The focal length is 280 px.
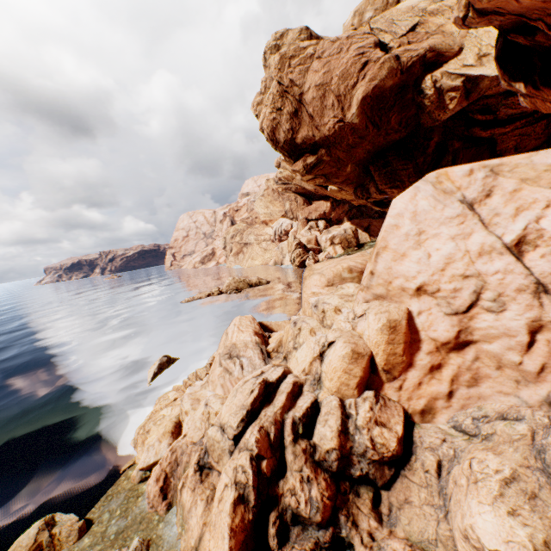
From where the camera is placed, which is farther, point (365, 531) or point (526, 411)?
point (365, 531)

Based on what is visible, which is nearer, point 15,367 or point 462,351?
point 462,351

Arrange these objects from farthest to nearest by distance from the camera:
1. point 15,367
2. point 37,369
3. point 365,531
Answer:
point 15,367 → point 37,369 → point 365,531

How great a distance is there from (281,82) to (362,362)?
38.7m

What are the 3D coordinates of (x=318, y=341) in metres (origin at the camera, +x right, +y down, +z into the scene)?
(1.62, 2.46, 10.29)

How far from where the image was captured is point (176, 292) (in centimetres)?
6306

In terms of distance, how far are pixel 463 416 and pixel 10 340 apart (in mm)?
57872

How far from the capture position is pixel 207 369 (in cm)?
1344

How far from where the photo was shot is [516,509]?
483 centimetres

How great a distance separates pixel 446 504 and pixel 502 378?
3825 mm

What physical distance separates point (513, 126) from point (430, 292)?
3633 cm

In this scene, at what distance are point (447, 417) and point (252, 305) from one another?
3285cm

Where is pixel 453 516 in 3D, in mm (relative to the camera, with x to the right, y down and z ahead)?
(3837, 5193, 5945)

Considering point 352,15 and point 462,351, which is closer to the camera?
point 462,351

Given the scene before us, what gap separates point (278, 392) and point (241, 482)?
2613 millimetres

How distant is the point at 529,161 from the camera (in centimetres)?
792

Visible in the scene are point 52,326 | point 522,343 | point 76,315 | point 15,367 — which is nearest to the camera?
point 522,343

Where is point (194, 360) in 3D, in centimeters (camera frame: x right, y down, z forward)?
(-714, 744, 2417)

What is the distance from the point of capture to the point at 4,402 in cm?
2200

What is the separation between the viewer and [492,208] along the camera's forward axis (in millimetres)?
8188

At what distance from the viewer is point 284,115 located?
121 ft

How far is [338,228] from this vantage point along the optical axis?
243 ft

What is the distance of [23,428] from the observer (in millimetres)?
17859
